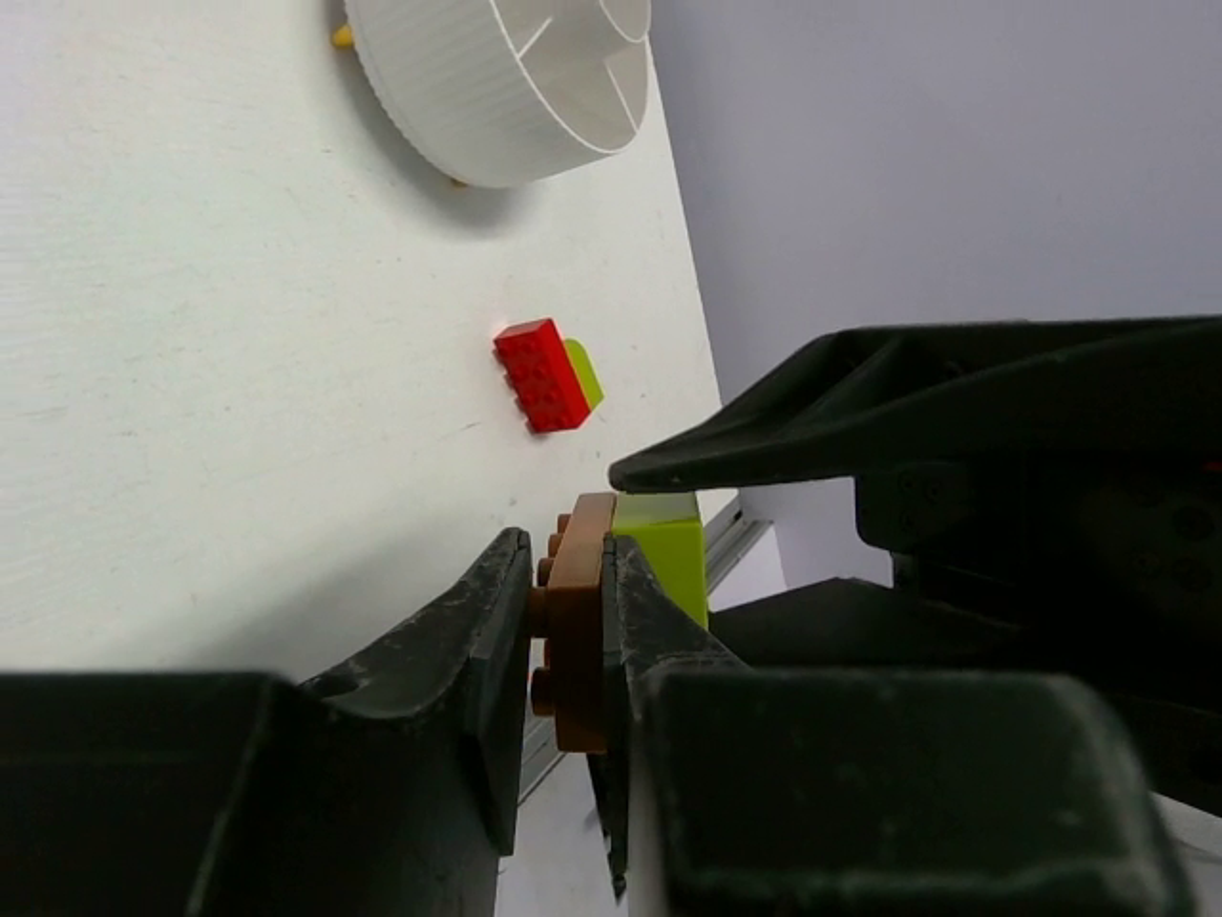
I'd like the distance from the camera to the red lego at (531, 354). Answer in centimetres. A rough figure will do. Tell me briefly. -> The red lego at (531, 354) has a depth from the camera of 42cm.
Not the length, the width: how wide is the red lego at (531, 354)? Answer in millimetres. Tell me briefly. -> The physical width of the red lego at (531, 354) comes out to 35mm.
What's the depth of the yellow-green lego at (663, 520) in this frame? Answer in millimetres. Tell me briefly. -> From the viewpoint of this photo, the yellow-green lego at (663, 520) is 159mm away.
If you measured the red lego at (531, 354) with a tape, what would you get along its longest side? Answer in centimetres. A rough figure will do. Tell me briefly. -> The real-world length of the red lego at (531, 354) comes to approximately 6cm.
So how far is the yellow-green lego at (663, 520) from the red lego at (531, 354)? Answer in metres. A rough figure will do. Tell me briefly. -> Going straight from the yellow-green lego at (663, 520) to the red lego at (531, 354) covers 0.28m.
